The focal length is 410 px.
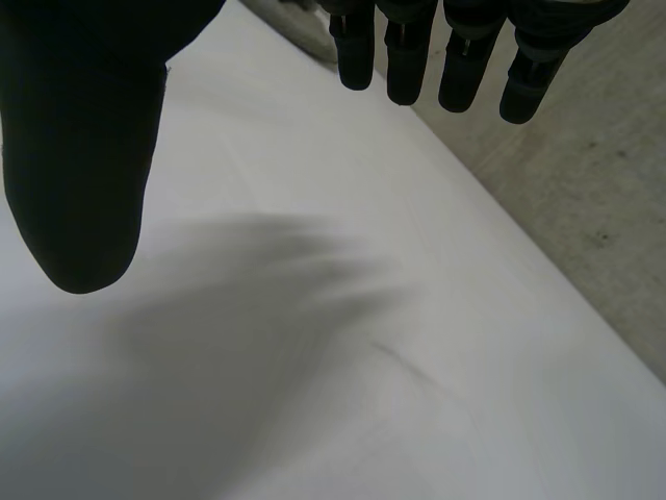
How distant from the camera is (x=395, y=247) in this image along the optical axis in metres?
0.309

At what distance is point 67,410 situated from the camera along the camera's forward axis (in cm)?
11.2

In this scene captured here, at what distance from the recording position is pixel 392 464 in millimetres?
170

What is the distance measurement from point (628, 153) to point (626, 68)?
0.386 feet

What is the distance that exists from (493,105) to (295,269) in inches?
23.49

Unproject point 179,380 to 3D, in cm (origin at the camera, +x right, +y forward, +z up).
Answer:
(-5.1, 13.8, -4.5)

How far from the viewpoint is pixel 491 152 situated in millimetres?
683

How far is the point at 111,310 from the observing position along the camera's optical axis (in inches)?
5.49

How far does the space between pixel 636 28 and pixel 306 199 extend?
579mm

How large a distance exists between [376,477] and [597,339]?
0.450m

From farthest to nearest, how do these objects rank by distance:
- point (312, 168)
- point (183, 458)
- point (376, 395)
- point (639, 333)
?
point (639, 333), point (312, 168), point (376, 395), point (183, 458)

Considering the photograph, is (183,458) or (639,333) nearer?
(183,458)

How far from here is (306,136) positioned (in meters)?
0.349

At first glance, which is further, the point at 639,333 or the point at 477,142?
the point at 477,142

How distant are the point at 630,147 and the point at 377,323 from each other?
54.3 cm

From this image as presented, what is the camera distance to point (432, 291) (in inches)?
11.70

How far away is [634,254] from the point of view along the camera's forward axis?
1.851 ft

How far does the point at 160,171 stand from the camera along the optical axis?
0.204 meters

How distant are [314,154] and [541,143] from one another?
46.4 centimetres

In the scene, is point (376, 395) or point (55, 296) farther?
point (376, 395)

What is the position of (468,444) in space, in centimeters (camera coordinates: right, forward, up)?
(7.1, 20.8, -10.1)

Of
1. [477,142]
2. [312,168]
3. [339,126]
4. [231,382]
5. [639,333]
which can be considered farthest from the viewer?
[477,142]

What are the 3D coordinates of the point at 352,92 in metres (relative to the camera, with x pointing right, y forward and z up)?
(0.031, 0.549, 0.207)
